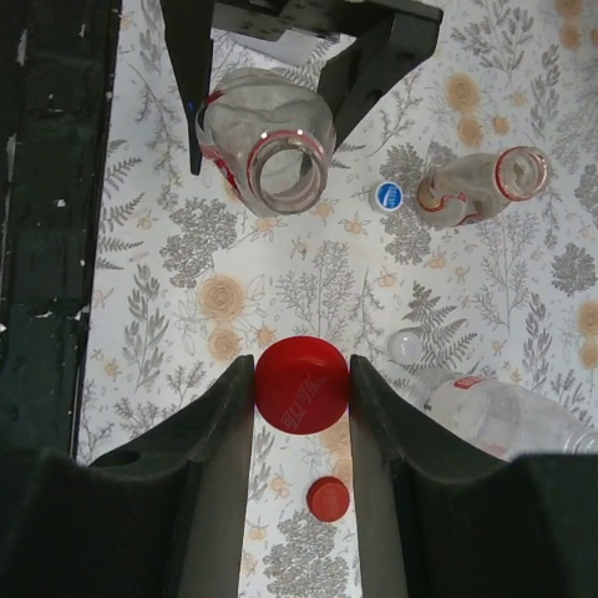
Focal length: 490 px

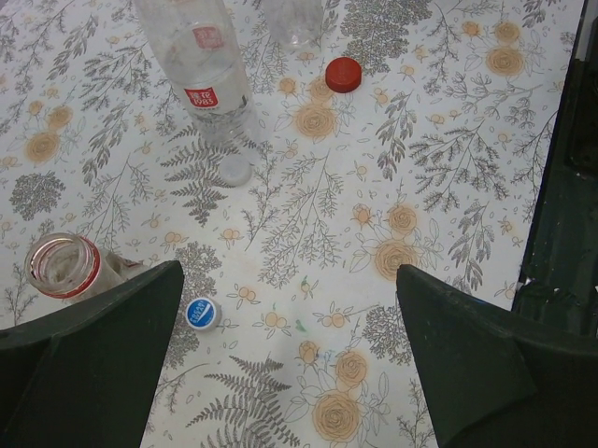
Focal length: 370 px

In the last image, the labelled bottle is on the left.
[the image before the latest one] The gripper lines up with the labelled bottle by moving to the right.
